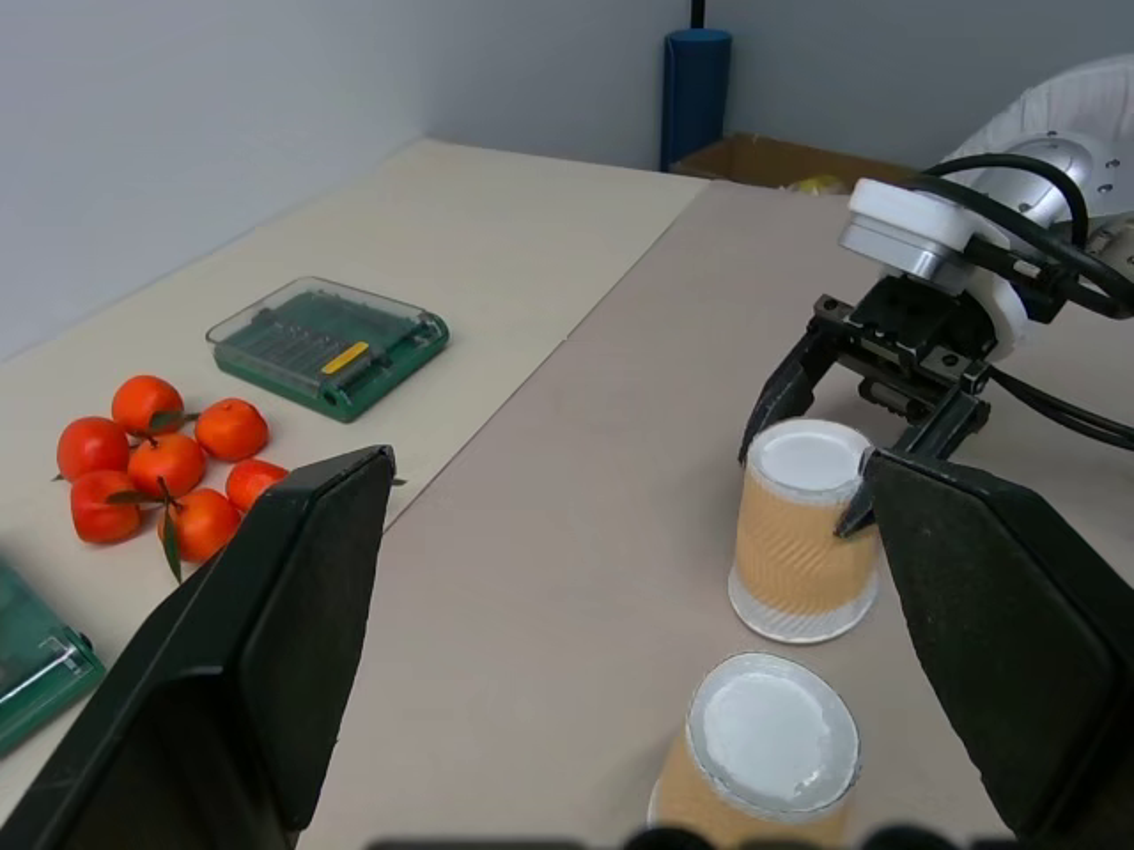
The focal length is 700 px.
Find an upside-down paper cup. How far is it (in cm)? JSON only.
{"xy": [807, 528], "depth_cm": 28.3}
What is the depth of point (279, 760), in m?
0.065
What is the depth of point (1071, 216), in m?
0.271
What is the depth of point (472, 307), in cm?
56.9
